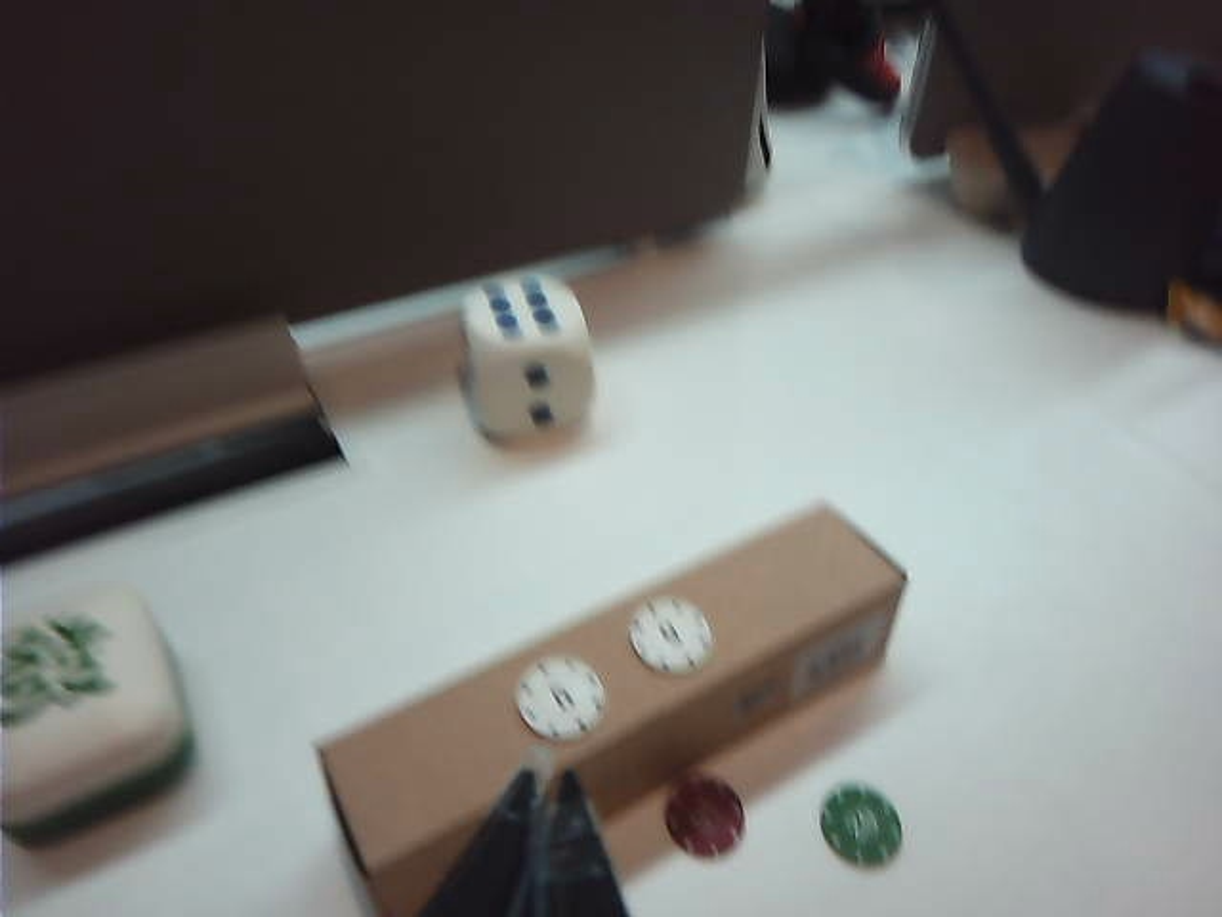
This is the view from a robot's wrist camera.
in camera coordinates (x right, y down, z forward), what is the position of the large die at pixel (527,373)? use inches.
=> -2.6, -2.3, 22.6
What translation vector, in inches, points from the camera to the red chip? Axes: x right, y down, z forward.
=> 1.5, 6.8, 16.5
